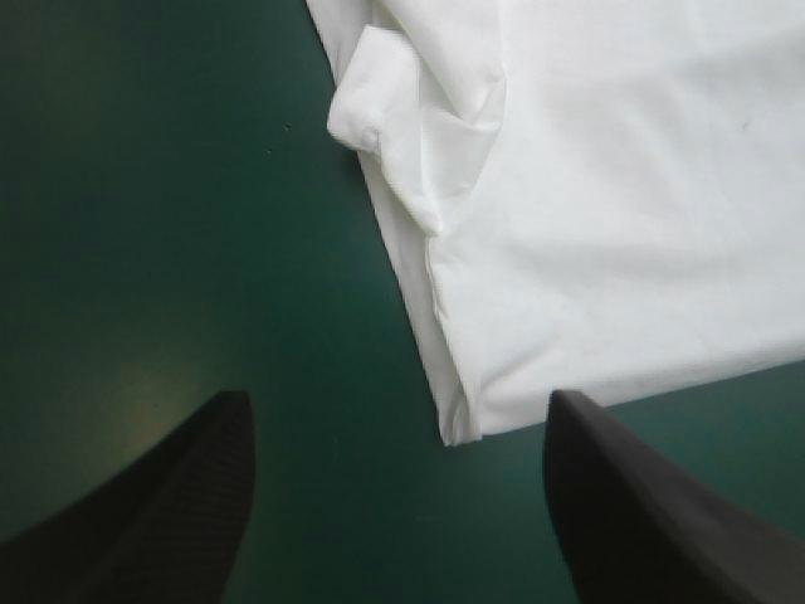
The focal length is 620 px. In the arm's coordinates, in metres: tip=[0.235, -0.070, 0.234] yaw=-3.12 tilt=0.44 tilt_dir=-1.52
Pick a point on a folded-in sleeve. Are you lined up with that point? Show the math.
Folded-in sleeve: pixel (403, 125)
Where the gripper would land: (408, 367)
Gap right in the picture ≈ 0.002 m
Gap up in the picture ≈ 0.101 m
Picture right, in the arm's axes = (cos(yaw), sin(yaw)) = (cos(-3.12), sin(-3.12)) = (-1.000, -0.022)
Picture up, in the arm's axes = (-sin(yaw), cos(yaw)) = (0.022, -1.000)
Move = gap right × picture right + gap up × picture up = 0.002 × (-1.000, -0.022) + 0.101 × (0.022, -1.000) = (0.000, -0.101) m
Goal = tip + move = (0.235, -0.070) + (0.000, -0.101) = (0.235, -0.171) m
Distance to move = √(0.000² + (-0.101)²) = 0.101 m
Lined up (within 0.02 m)? 0.101 ≥ 0.02, so no
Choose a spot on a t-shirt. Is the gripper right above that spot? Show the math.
T-shirt: pixel (603, 228)
Where the gripper would land: (408, 367)
Gap right in the picture ≈ 0.091 m
Gap up in the picture ≈ 0.060 m
Picture right, in the arm's axes = (cos(yaw), sin(yaw)) = (cos(-3.12), sin(-3.12)) = (-1.000, -0.022)
Picture up, in the arm's axes = (-sin(yaw), cos(yaw)) = (0.022, -1.000)
Move = gap right × picture right + gap up × picture up = 0.091 × (-1.000, -0.022) + 0.060 × (0.022, -1.000) = (-0.090, -0.062) m
Goal = tip + move = (0.235, -0.070) + (-0.090, -0.062) = (0.145, -0.132) m
Distance to move = √((-0.090)² + (-0.062)²) = 0.109 m
Lined up (within 0.02 m)? 0.109 ≥ 0.02, so no
